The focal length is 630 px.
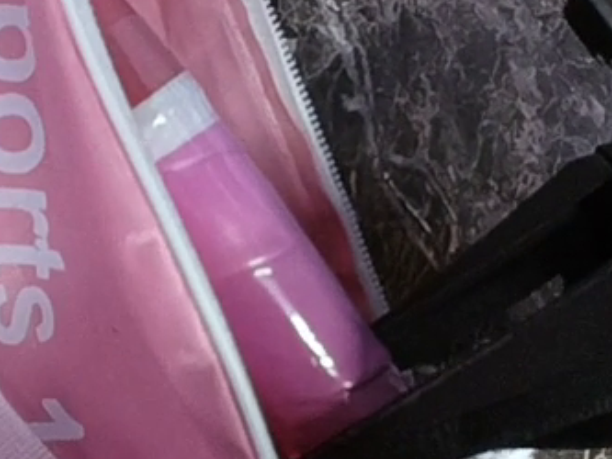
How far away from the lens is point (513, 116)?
0.594ft

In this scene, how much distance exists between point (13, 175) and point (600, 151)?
113 mm

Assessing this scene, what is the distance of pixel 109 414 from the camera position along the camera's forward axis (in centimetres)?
10.8

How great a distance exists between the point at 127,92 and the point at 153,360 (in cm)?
4.3

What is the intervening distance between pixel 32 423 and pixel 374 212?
9.3 centimetres

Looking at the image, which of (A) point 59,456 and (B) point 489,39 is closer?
(A) point 59,456

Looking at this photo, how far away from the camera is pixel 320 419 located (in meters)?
0.104

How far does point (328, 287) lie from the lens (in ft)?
0.338

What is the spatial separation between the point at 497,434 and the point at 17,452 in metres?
0.086

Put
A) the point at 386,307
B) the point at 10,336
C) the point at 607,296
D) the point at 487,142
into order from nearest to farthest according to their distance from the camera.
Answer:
1. the point at 607,296
2. the point at 10,336
3. the point at 386,307
4. the point at 487,142

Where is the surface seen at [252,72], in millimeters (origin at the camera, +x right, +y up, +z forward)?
(-11, 31, 123)

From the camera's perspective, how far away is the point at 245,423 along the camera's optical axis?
9.2 cm

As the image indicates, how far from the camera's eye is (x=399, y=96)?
164 millimetres

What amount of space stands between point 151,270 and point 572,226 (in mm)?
75

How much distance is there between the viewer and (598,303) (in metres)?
0.081

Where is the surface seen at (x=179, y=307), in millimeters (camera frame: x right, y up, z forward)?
(-19, -11, 91)

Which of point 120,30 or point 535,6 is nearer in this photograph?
point 120,30

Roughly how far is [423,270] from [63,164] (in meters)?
0.095

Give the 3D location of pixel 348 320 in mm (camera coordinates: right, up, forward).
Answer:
(7, -15, 105)

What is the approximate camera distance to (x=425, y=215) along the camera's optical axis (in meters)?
0.163

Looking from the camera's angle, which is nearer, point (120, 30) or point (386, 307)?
point (120, 30)

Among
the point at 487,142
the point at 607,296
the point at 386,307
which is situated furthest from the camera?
the point at 487,142

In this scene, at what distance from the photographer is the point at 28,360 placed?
0.107 m
